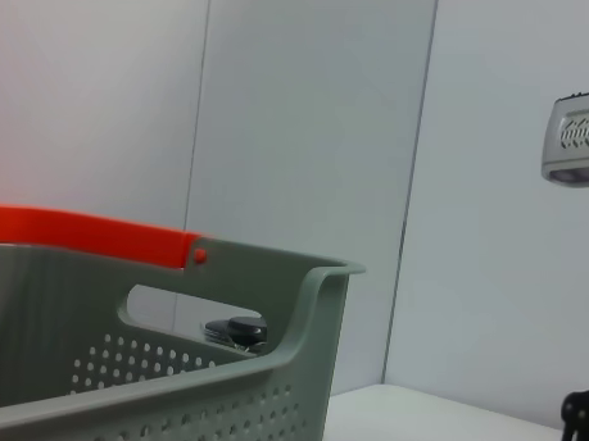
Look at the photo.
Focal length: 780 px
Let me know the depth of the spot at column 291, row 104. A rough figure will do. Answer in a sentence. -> From where the picture was taken, the spot at column 291, row 104 is about 0.74 m away.
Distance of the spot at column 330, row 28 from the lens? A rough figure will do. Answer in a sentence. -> The depth of the spot at column 330, row 28 is 0.77 m.
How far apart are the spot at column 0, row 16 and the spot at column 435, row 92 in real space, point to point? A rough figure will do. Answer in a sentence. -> The distance of the spot at column 0, row 16 from the spot at column 435, row 92 is about 0.57 m.
